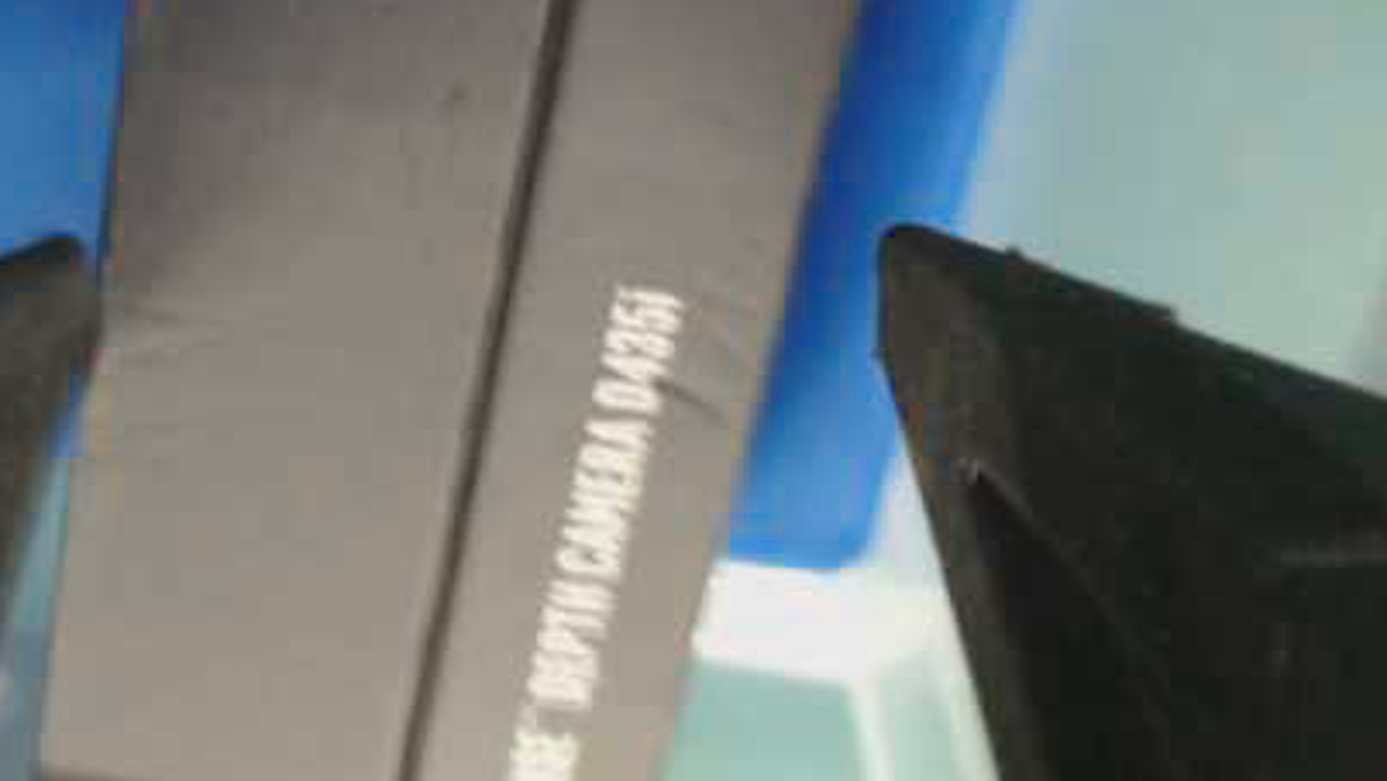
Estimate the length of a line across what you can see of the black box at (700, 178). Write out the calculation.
Real size ≈ 2.0 cm
Endpoints: (541, 150), (808, 198)
Apparent size = sqrt((808 - 541)^2 + (198 - 150)^2) = 271 px
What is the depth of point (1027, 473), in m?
0.133
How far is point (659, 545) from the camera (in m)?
0.176
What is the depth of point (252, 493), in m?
0.176
